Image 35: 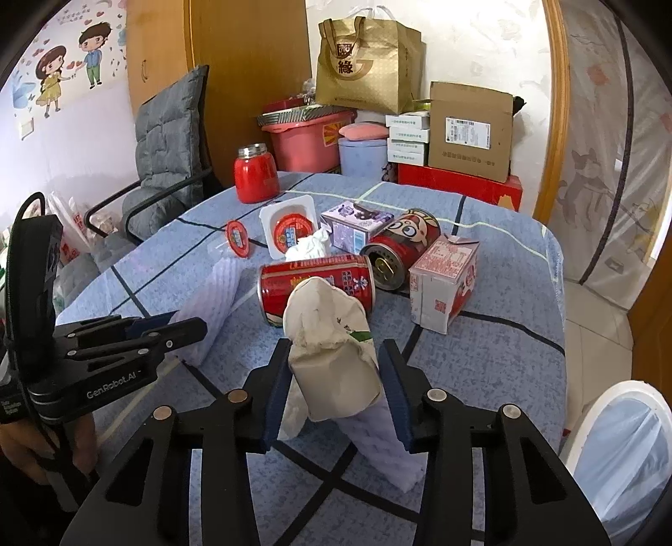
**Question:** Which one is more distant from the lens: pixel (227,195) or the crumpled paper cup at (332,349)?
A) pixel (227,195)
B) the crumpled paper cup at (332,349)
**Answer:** A) pixel (227,195)

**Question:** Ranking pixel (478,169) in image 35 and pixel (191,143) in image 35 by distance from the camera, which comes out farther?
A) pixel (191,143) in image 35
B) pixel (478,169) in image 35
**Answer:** B) pixel (478,169) in image 35

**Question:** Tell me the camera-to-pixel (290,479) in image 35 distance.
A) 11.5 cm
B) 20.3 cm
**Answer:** A) 11.5 cm

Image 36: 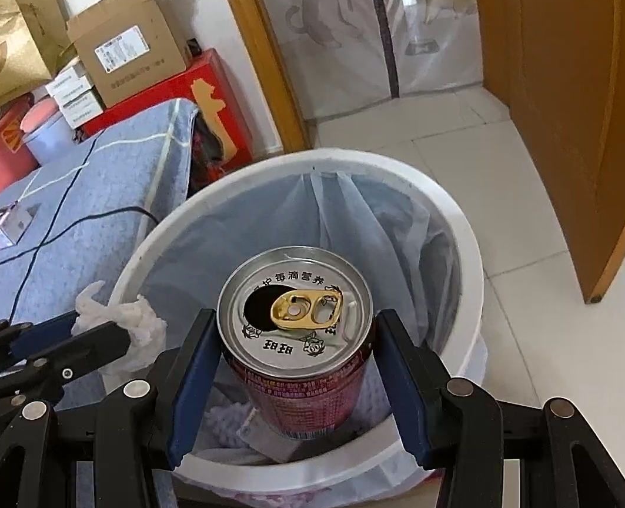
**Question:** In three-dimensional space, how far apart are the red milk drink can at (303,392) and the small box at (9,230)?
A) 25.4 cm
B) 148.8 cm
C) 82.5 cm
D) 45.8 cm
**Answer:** D) 45.8 cm

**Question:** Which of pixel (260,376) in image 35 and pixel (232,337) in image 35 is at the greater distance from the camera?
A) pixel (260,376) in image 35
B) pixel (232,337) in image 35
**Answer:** B) pixel (232,337) in image 35

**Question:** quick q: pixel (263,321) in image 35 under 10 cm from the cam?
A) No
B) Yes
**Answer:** A) No

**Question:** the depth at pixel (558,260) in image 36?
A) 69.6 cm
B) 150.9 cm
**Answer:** A) 69.6 cm

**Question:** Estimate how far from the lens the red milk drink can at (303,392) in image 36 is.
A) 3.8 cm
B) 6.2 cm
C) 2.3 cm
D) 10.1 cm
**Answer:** D) 10.1 cm

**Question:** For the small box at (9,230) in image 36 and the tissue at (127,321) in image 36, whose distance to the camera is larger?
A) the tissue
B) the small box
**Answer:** B) the small box

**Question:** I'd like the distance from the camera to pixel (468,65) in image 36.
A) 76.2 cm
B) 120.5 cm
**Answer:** B) 120.5 cm

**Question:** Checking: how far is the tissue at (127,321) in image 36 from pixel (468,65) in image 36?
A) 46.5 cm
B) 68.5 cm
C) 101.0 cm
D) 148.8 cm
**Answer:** D) 148.8 cm

